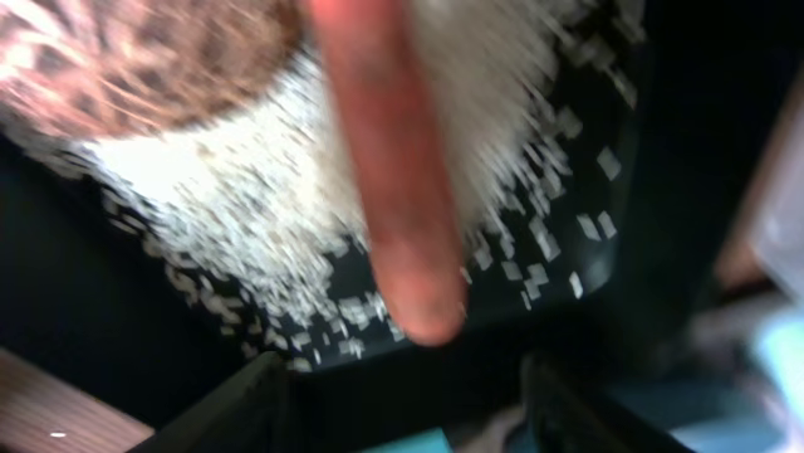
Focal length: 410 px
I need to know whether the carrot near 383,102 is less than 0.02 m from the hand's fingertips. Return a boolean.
false

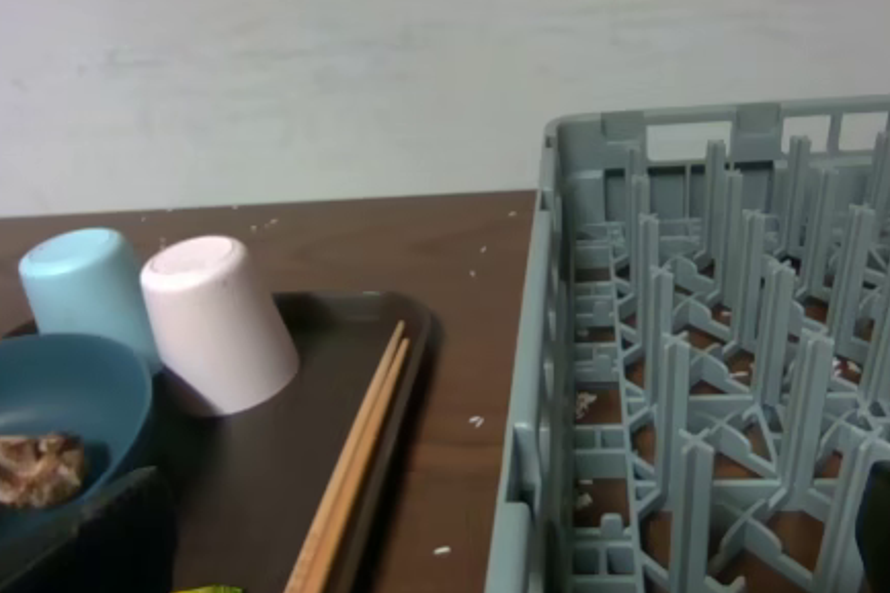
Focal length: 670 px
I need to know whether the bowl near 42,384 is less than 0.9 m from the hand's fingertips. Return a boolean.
true

